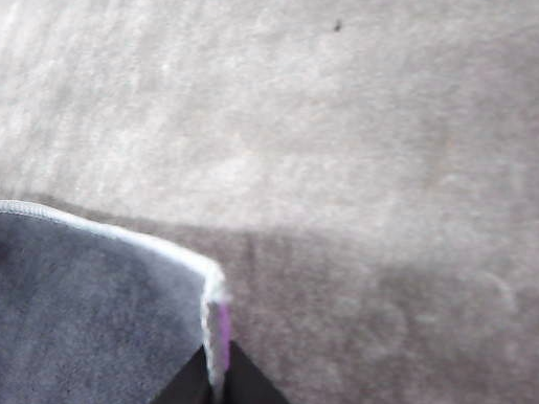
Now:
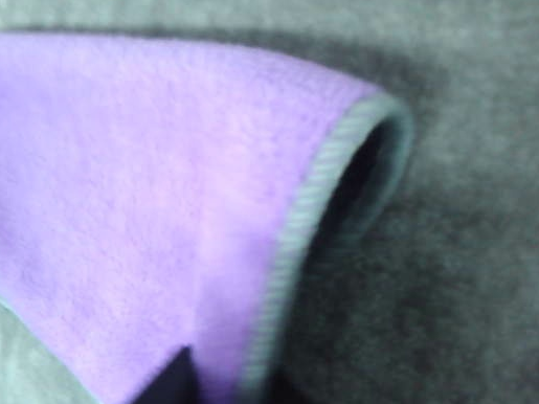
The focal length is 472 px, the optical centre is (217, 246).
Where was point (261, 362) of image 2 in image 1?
moved
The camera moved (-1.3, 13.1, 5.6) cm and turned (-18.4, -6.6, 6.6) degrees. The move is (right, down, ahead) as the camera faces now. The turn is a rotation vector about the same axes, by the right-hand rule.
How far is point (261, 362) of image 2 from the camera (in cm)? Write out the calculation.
In image 1: it moved, so can't triangulate
Estimated depth ≈ 9.4 cm
